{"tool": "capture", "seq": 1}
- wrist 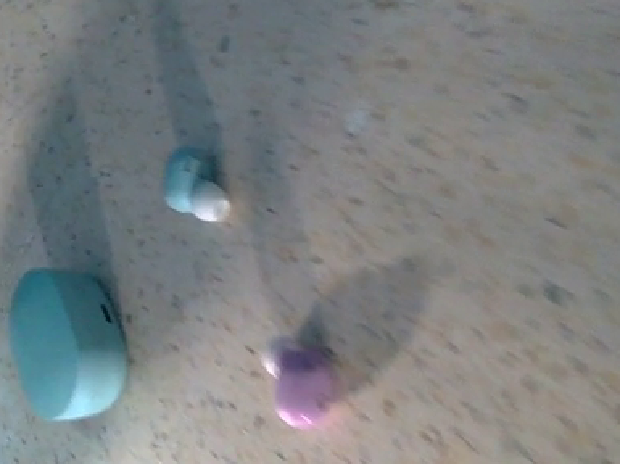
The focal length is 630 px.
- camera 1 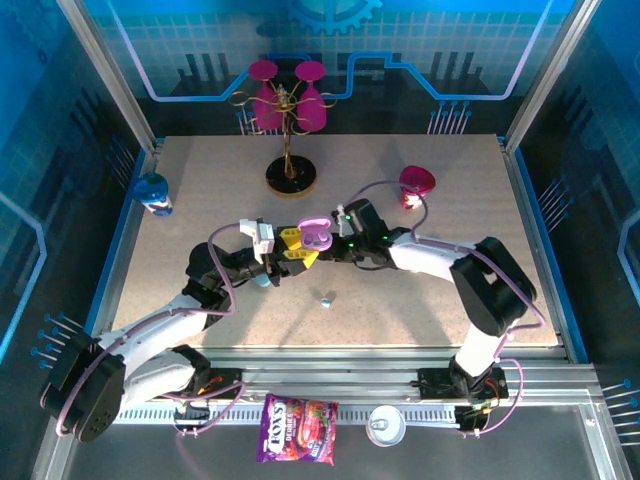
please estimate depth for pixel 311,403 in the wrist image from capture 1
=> Approx. 16.8 cm.
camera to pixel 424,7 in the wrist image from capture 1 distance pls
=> Approx. 17.0 cm.
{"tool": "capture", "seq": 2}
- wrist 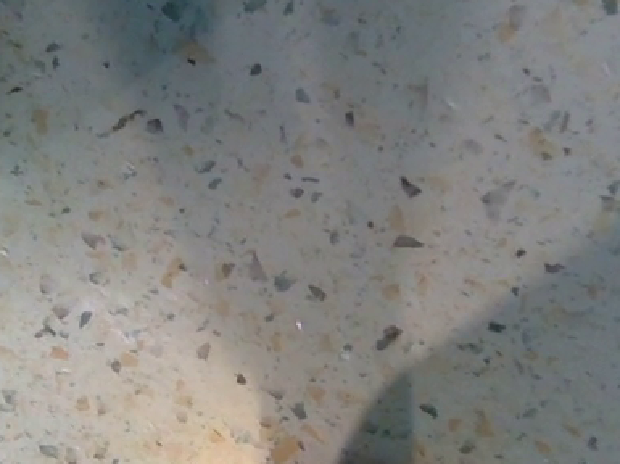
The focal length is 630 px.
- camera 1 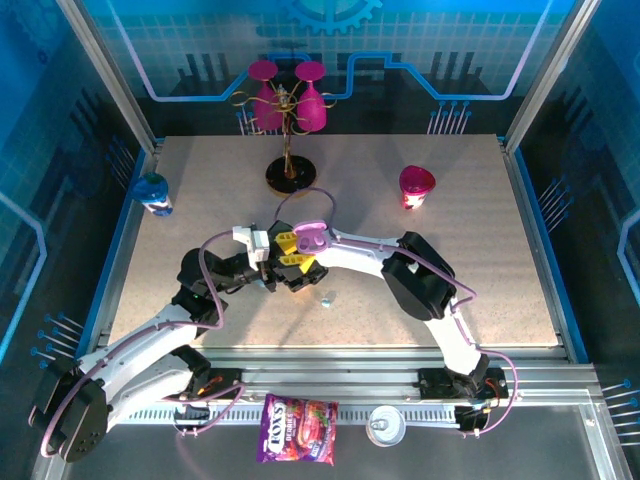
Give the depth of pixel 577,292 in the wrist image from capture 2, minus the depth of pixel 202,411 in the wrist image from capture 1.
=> -12.1 cm.
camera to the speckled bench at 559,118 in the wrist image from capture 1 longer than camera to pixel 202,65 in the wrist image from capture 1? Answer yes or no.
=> No.
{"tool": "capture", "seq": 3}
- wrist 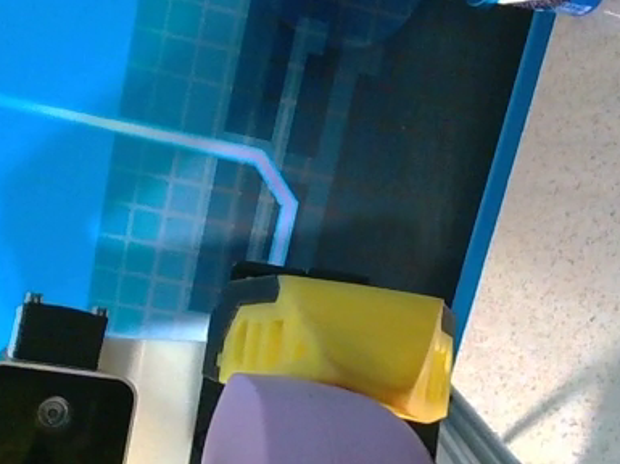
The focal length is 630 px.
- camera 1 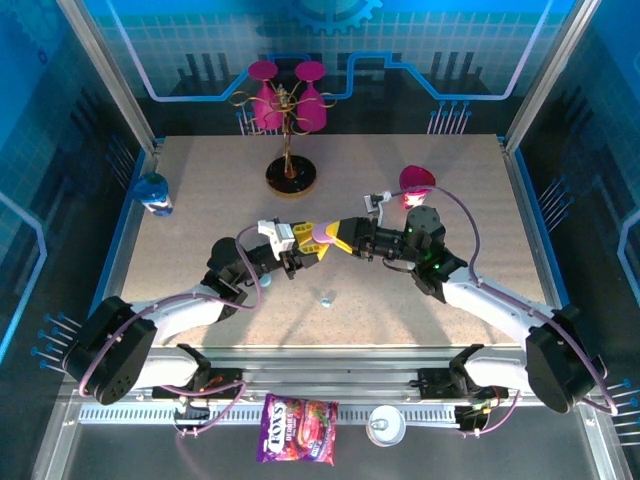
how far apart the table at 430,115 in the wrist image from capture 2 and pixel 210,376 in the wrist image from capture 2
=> Approx. 5.0 cm.
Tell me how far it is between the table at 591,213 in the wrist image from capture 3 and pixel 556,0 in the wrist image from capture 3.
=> Approx. 19.4 cm.
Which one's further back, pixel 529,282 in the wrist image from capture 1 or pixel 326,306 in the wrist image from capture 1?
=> Pixel 326,306 in the wrist image from capture 1.
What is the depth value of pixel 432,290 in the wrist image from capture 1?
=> Approx. 16.0 cm.
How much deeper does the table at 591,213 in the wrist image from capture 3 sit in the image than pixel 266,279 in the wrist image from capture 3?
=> Approx. 35.9 cm.
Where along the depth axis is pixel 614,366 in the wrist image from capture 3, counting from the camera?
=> Approx. 42.7 cm.
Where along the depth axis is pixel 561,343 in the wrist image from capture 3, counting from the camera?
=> Approx. 49.4 cm.
